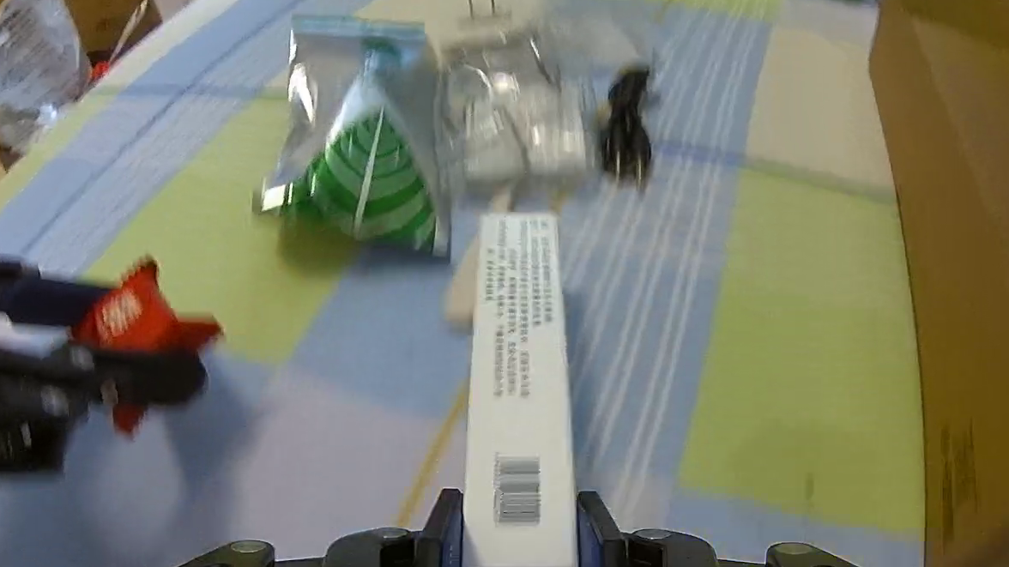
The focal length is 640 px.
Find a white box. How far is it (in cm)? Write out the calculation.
Pixel: (518, 465)
Edge pixels: (468, 417), (570, 417)
Apparent span = 570 − 468 = 102 px
Actual span ≈ 2.2 cm
Depth = focal length × actual span / apparent span = 640 × 2.2 / 102 = 13.8 cm
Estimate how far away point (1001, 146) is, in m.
0.143
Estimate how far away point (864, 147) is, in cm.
28.0
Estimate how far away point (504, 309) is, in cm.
15.9
